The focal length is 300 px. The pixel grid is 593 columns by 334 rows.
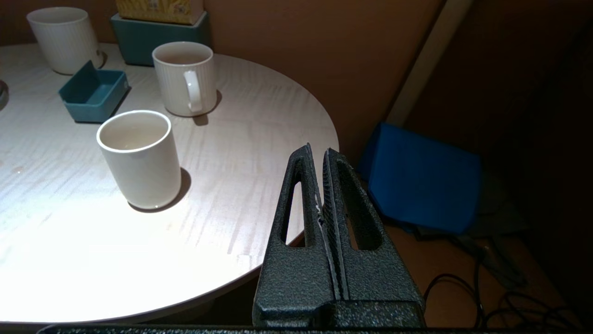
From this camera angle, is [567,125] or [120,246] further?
[567,125]

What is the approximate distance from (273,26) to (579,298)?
914 mm

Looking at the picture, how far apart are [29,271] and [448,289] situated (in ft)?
2.360

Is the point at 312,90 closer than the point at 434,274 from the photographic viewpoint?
No

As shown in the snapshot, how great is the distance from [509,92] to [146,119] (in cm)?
80.0

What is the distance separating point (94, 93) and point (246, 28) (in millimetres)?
352

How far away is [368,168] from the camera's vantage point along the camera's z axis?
779 millimetres

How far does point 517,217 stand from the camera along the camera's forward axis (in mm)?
745

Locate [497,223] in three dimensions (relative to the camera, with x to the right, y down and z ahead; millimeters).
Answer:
(511, 141, 750)

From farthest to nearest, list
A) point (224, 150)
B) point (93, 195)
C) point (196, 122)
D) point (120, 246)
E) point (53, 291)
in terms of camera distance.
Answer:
point (196, 122) → point (224, 150) → point (93, 195) → point (120, 246) → point (53, 291)

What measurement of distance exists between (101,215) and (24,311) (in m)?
0.114

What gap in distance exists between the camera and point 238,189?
0.406m

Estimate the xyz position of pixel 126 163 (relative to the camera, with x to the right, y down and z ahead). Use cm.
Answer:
(-17.3, -0.4, 30.2)

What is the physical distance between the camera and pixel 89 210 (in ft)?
1.184

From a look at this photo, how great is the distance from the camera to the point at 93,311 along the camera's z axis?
0.905 feet

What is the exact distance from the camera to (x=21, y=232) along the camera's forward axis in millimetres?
332

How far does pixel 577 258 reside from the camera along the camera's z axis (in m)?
0.646

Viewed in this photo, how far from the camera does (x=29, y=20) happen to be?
52.1 cm

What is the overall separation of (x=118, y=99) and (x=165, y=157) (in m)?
0.276

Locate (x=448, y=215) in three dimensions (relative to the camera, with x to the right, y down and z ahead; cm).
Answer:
(37.3, 11.8, 73.1)

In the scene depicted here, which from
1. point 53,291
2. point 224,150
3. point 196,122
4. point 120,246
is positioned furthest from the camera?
point 196,122

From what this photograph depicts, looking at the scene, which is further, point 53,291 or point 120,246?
point 120,246

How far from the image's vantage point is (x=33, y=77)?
567 millimetres
